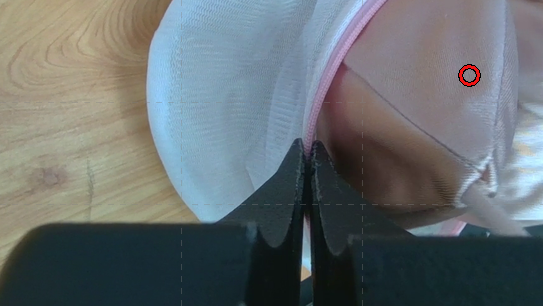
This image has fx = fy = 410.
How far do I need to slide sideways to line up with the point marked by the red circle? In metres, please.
Roughly 0.049 meters right for the point marked by the red circle.
